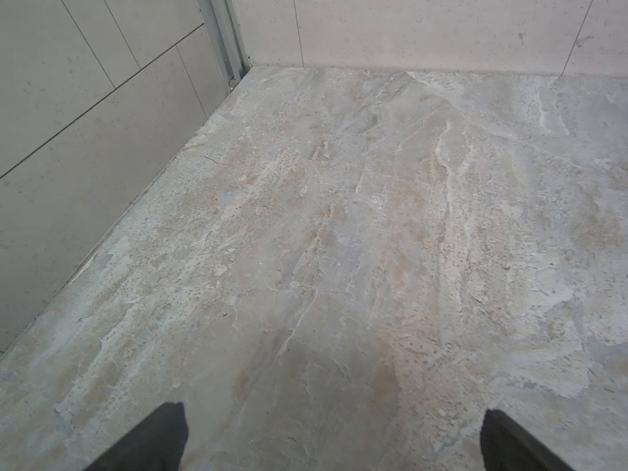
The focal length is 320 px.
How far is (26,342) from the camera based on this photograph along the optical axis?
21.2 centimetres

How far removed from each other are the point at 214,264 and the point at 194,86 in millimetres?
281

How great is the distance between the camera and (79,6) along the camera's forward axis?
0.284 meters

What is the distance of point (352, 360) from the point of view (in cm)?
17.2

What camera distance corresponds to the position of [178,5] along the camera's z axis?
374 millimetres

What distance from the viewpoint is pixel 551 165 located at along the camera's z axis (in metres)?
0.236

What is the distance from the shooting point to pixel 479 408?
0.148 metres

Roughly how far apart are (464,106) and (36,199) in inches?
14.90

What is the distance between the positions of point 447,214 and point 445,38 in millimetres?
245

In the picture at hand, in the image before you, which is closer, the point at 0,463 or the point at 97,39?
the point at 0,463

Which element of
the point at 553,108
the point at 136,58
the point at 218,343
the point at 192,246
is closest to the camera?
the point at 218,343

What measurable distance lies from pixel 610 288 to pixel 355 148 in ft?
0.657

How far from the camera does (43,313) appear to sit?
22.5 cm

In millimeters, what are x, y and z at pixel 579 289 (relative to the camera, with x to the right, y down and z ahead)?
(154, 29, 175)

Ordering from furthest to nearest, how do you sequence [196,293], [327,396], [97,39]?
[97,39], [196,293], [327,396]

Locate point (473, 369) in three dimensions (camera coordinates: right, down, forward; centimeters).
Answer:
(8.2, 6.4, 15.8)

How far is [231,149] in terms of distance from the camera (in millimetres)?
310

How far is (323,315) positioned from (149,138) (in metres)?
0.292

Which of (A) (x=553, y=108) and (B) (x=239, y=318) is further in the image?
(A) (x=553, y=108)

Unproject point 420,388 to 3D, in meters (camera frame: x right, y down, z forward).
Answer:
(0.054, 0.072, 0.157)

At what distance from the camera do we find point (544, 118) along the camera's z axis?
271mm

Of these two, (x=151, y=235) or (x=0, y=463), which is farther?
(x=151, y=235)

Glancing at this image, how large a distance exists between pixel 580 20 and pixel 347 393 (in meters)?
0.401
